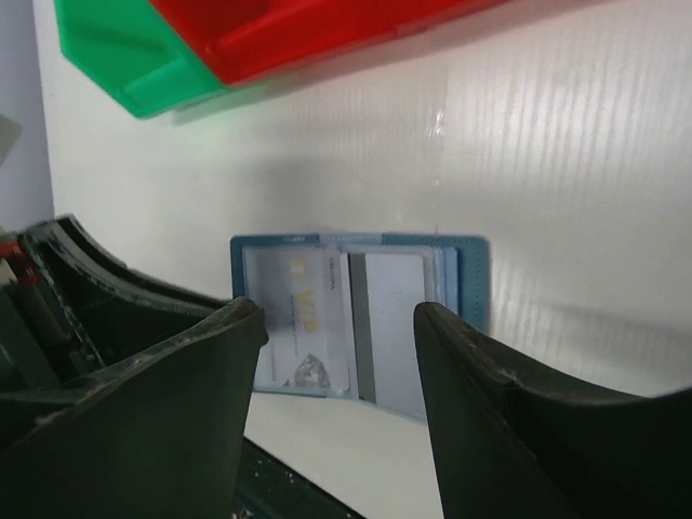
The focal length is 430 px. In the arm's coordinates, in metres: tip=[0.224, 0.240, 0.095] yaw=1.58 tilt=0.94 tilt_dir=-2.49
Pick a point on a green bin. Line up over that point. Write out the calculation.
Green bin: at (116, 40)
Spot straight below the gripper: (437, 274)
Gap right in the image ≈ -0.247 m
Gap up in the image ≈ 0.147 m
Image right, in the arm's axes = (cos(yaw), sin(yaw)) = (cos(1.58), sin(1.58)) = (-0.009, 1.000)
Image up, in the arm's axes = (-sin(yaw), cos(yaw)) = (-1.000, -0.009)
Move = gap right * image right + gap up * image up = -0.247 * (-0.009, 1.000) + 0.147 * (-1.000, -0.009) = (-0.145, -0.248) m
Goal = tip + move = (0.224, 0.240) + (-0.145, -0.248) = (0.079, -0.008) m
Length of the move = sqrt((-0.145)^2 + (-0.248)^2) = 0.287 m
Lined up before moving (within 0.02 m)? 0.287 >= 0.02, so no
